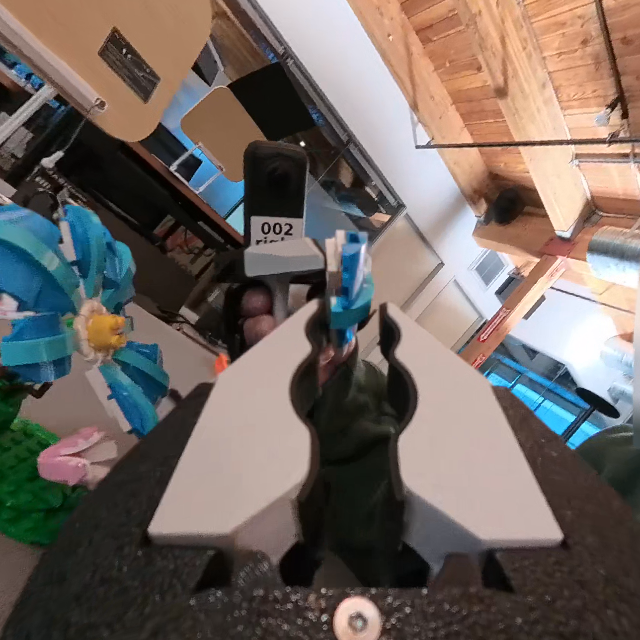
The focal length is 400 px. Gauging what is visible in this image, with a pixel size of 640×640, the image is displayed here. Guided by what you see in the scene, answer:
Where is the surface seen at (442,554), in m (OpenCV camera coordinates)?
(0.022, 0.041, 0.065)

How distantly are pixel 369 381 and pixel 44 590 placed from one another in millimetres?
294

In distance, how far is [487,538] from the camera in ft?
0.192

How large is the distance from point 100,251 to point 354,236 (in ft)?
0.396

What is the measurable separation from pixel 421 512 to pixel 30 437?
214mm

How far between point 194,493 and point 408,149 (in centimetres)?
480.7

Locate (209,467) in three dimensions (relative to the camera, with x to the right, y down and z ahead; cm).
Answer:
(-2.0, 2.8, 7.5)

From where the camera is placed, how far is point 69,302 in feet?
0.569

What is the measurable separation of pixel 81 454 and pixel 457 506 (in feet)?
0.581

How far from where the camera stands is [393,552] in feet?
1.065

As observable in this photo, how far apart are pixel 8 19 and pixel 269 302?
1.288ft

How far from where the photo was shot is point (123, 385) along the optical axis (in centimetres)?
19.3

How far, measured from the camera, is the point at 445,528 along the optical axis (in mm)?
62

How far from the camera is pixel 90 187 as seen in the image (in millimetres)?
2264

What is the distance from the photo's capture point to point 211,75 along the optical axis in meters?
1.722

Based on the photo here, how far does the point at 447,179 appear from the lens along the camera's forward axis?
15.353 ft

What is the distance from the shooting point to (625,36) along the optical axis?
251.4 centimetres

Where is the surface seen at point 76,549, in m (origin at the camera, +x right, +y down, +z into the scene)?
(-0.036, 0.035, 0.062)
